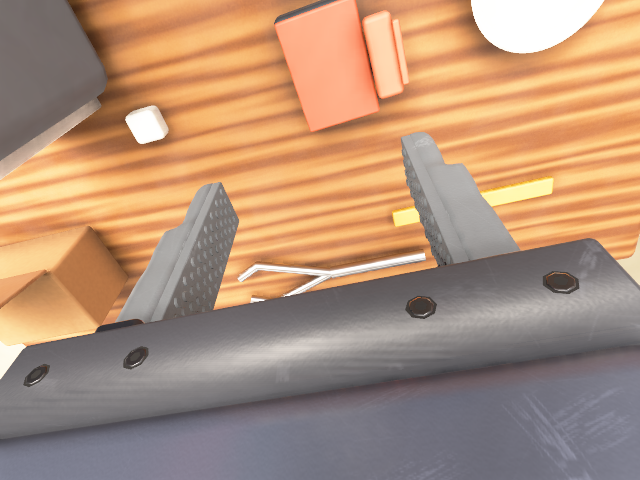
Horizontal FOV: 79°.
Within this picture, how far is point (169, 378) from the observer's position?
6.4 cm

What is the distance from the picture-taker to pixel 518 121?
398mm

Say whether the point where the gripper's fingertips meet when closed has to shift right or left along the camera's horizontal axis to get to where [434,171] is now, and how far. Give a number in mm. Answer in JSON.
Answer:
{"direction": "right", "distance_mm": 36}

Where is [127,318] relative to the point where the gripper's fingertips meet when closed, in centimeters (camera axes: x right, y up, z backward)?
(-4.7, -4.3, 5.5)

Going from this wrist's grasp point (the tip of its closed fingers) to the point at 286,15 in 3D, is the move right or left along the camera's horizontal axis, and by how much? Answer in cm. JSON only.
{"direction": "left", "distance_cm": 2.5}

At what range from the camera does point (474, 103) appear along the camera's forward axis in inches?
15.23

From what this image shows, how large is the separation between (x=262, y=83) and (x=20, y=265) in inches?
13.17

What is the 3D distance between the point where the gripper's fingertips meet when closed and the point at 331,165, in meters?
0.279

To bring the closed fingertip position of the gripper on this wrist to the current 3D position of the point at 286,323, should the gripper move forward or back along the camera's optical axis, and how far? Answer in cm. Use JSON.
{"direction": "back", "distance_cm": 8.8}

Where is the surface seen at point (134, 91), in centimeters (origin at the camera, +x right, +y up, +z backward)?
(-18.1, 14.5, -37.9)

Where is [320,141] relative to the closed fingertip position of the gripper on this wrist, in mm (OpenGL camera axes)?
(3, 81, -256)

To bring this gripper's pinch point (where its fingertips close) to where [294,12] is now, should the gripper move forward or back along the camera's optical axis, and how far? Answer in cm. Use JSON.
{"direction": "forward", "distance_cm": 16.7}

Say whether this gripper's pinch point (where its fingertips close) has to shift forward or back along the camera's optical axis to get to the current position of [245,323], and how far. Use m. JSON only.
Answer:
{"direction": "back", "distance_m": 0.085}

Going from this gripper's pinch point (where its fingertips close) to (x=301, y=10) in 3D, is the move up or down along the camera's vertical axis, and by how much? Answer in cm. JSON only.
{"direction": "up", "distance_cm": 16.5}

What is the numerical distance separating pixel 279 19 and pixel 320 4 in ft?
0.117

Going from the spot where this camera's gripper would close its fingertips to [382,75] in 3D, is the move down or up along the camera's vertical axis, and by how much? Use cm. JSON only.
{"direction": "up", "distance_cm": 11.3}

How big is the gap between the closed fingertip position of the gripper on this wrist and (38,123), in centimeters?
21.9

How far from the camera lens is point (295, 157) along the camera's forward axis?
0.421 metres

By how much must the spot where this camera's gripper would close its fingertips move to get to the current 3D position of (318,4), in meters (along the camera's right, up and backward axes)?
(0.001, 0.168, -0.162)

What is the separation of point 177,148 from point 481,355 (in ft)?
1.368
